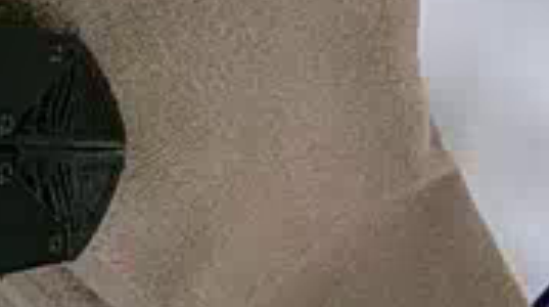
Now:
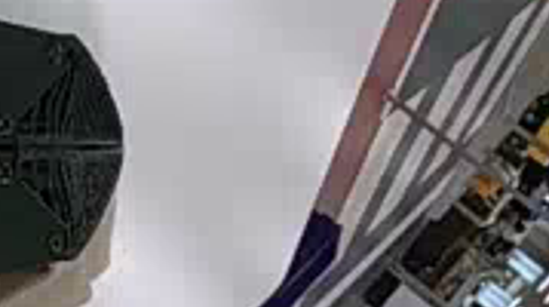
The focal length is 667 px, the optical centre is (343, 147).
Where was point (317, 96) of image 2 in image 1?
out of view
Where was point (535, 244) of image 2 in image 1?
out of view
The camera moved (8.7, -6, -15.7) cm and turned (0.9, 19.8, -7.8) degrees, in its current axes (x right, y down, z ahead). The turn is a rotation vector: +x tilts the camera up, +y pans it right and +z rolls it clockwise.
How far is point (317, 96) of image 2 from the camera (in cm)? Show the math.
Match in image 1: out of view, so can't triangulate
Depth ≈ 66.1 cm
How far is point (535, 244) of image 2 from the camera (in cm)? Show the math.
Match in image 1: out of view, so can't triangulate
Depth ≈ 971.9 cm
